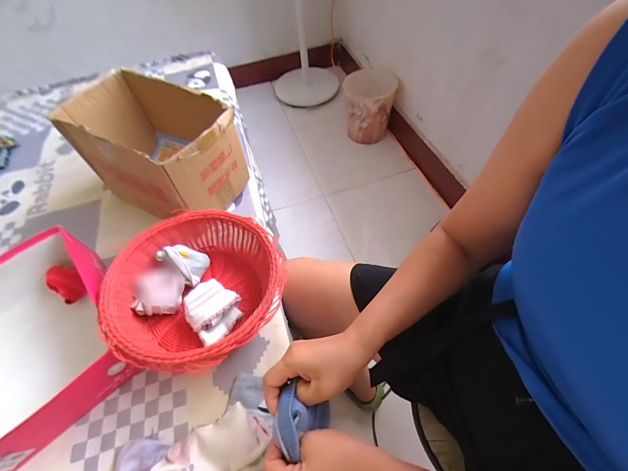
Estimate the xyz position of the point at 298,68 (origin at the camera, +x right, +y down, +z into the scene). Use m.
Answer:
(-0.091, -0.987, 1.808)

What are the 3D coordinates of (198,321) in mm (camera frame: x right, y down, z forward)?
(-188, 140, 499)

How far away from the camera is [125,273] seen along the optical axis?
0.521 meters

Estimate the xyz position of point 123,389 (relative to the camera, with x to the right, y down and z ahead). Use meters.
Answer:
(-0.312, 0.252, 0.500)

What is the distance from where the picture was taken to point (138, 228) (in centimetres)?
71.5

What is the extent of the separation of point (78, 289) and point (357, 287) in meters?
0.519

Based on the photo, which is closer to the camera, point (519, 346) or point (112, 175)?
point (519, 346)

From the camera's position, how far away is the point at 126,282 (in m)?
0.521

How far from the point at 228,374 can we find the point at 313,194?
1.205 metres

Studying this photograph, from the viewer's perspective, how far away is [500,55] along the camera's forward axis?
79.4cm

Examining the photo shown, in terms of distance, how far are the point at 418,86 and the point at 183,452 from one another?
1267 millimetres

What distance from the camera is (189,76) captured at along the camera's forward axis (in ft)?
3.439

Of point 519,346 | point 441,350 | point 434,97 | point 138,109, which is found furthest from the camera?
point 434,97

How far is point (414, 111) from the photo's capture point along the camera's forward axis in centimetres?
121.7

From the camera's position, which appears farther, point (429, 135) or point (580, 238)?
point (429, 135)

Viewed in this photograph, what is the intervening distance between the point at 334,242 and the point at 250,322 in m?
0.747

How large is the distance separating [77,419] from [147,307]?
18.9 cm

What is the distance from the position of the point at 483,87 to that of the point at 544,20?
0.206 metres

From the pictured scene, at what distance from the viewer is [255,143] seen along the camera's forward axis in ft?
5.160

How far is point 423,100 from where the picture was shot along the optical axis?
1.152 m

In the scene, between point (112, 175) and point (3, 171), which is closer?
point (112, 175)

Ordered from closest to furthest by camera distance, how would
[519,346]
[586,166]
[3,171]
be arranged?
1. [586,166]
2. [519,346]
3. [3,171]

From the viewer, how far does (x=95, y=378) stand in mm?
444
